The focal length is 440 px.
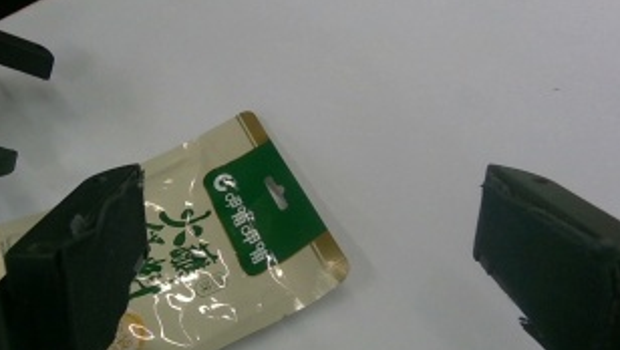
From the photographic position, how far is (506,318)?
0.22 metres

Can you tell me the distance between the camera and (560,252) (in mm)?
75

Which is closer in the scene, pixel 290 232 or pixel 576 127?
pixel 290 232

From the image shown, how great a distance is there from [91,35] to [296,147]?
0.21 m

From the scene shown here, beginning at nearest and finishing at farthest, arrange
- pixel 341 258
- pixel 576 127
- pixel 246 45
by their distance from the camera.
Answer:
pixel 341 258 < pixel 576 127 < pixel 246 45

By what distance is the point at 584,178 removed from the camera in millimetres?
255

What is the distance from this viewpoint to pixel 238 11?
34.5cm

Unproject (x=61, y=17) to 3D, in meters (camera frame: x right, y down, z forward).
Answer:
(-0.214, -0.136, 0.354)

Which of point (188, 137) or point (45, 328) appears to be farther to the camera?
point (188, 137)

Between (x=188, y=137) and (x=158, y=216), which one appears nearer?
(x=158, y=216)

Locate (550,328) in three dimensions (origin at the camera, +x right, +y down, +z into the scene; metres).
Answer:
(0.041, 0.026, 0.079)

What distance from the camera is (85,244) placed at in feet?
0.22

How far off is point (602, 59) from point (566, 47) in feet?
0.07

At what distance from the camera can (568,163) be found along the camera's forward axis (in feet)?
0.85

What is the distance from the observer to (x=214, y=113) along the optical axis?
0.29m

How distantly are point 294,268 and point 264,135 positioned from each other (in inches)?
3.47

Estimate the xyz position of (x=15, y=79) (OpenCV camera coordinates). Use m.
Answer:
(-0.229, -0.074, 0.319)

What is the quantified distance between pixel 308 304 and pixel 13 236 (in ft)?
0.59

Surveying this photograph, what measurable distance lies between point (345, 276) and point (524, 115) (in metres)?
0.16

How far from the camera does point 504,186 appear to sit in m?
0.09

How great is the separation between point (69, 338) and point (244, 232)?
17.4 cm

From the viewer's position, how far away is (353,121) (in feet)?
0.93

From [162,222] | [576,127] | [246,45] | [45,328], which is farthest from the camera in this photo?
[246,45]
